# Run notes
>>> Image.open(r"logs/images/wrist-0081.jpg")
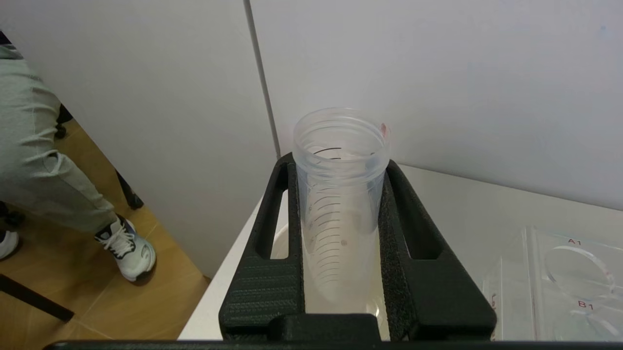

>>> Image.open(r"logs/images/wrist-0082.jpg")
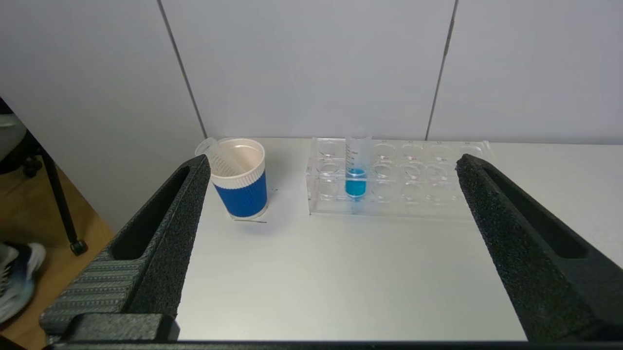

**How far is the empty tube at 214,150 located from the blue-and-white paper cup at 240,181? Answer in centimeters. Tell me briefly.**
I get 7.8 cm.

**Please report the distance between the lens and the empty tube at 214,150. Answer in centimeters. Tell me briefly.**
Somewhere near 44.1 cm.

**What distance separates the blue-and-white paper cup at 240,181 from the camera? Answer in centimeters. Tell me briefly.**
Roughly 39.6 cm.

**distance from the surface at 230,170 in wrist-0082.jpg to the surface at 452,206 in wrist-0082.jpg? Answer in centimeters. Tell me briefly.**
Estimated: 31.5 cm.

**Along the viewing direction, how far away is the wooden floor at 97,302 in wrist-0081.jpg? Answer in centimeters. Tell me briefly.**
I'd estimate 106.1 cm.

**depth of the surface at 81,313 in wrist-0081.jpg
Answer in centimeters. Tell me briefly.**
It's 104.0 cm away.

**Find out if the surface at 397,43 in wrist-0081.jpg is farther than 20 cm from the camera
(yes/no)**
Yes.

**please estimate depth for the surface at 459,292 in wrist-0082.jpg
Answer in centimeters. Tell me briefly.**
It's 35.6 cm away.

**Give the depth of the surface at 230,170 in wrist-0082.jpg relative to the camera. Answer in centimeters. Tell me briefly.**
43.3 cm.

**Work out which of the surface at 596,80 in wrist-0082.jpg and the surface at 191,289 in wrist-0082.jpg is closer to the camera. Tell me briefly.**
The surface at 191,289 in wrist-0082.jpg is nearer the lens.

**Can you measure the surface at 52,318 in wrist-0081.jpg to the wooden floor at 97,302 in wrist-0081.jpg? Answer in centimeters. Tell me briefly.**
Straight line: 14.8 cm.

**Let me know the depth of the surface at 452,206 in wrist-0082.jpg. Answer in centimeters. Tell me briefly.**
The camera is 44.1 cm from the surface at 452,206 in wrist-0082.jpg.

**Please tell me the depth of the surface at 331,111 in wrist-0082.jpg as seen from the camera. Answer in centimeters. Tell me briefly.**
Its depth is about 54.2 cm.

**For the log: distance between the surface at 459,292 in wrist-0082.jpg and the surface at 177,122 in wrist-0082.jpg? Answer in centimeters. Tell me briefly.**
Just about 55.6 cm.

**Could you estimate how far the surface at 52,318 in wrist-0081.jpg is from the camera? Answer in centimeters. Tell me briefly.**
104.4 cm or so.

